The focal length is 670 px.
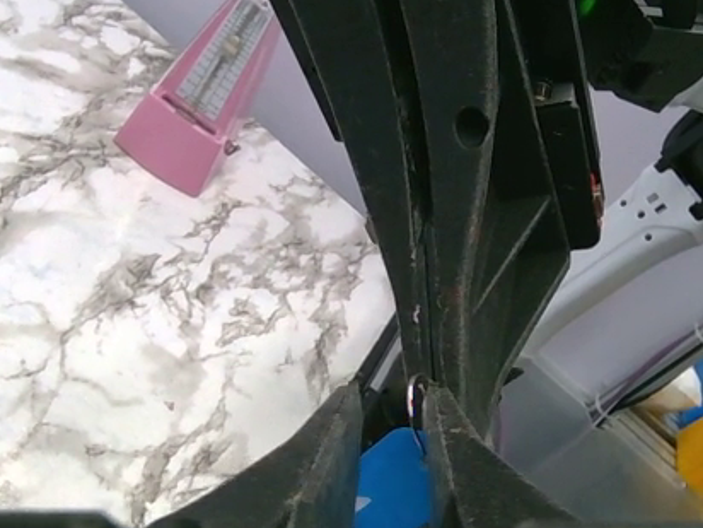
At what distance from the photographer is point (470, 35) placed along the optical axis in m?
0.152

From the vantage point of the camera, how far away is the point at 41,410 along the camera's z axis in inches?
18.04

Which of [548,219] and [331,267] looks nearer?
[548,219]

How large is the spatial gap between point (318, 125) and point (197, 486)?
1.678ft

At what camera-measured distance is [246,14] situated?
2.027ft

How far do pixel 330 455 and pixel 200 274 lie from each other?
54.3 cm

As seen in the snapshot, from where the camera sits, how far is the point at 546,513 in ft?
0.254

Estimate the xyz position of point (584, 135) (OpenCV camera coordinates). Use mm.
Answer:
(66, -36, 187)

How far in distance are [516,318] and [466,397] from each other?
39mm

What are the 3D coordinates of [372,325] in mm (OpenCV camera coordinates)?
(24, 67, 726)

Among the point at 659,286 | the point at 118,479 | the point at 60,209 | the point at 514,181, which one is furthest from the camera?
the point at 659,286

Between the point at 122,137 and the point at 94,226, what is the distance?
0.406 feet

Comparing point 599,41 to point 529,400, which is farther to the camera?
point 529,400

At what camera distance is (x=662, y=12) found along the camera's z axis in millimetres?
255

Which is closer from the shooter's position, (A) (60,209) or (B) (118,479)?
(B) (118,479)

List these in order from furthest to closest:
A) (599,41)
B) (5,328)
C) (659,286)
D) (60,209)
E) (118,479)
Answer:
(659,286) → (60,209) → (5,328) → (118,479) → (599,41)

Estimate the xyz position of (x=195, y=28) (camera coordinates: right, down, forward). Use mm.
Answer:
(-192, -292, 881)

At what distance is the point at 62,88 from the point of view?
689mm

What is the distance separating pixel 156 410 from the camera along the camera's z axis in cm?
50.7

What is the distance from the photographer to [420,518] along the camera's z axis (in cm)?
14.6

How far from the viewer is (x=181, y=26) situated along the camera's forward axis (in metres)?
0.885

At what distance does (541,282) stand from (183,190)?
21.71 inches

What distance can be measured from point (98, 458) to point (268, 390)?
161 millimetres
